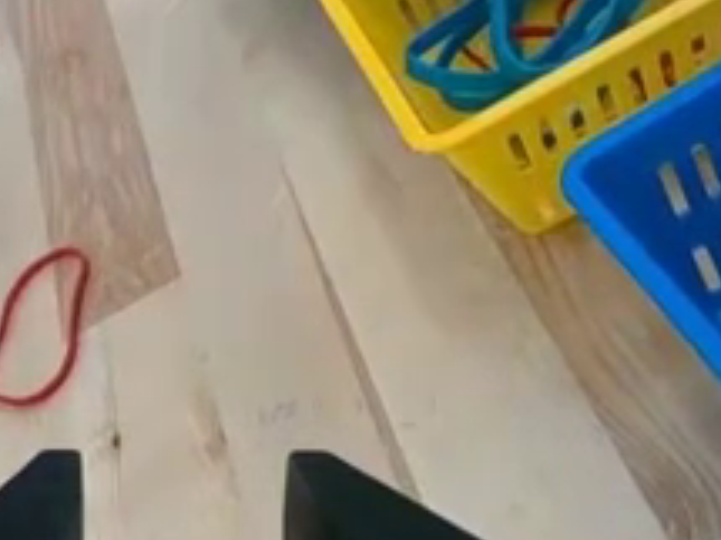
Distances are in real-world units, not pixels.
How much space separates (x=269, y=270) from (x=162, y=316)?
0.125 ft

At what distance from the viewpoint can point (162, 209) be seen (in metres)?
0.37

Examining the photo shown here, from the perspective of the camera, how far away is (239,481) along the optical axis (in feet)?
0.96

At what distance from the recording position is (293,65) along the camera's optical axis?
0.39 metres

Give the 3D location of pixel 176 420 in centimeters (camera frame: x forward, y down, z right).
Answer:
(31.6, 4.4, -5.4)

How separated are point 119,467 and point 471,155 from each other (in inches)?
5.31

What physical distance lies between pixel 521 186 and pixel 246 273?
0.310 ft

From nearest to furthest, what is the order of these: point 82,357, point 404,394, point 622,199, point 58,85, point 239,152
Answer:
point 622,199 < point 404,394 < point 82,357 < point 239,152 < point 58,85

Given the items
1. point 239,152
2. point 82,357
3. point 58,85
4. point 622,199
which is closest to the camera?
point 622,199

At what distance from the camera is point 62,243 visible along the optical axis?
0.39m

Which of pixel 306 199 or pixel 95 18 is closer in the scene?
pixel 306 199

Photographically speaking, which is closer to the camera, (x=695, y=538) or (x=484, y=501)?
(x=695, y=538)

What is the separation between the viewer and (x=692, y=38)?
0.26 meters

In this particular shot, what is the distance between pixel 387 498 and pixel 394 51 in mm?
252

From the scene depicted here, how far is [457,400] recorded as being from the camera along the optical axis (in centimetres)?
28.4

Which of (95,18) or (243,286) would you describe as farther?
(95,18)

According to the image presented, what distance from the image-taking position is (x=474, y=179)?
0.28 meters

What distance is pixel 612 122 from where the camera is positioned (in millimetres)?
273

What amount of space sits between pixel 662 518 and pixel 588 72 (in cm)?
9.5

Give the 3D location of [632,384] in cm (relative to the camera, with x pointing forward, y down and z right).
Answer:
(26.9, 2.6, 5.9)

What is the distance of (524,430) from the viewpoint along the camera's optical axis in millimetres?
272

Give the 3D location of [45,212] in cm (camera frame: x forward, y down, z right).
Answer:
(40.0, -2.2, -11.8)
